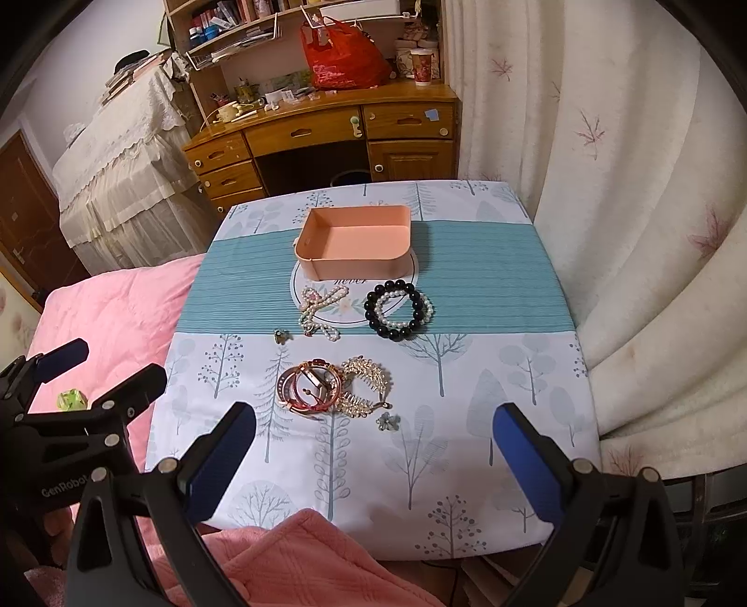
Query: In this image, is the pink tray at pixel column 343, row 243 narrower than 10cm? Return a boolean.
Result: false
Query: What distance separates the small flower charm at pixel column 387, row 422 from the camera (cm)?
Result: roughly 32.0cm
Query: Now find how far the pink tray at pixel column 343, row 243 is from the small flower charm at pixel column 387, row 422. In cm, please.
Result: roughly 30.6cm
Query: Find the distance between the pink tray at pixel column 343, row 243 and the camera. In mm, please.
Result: roughly 478mm
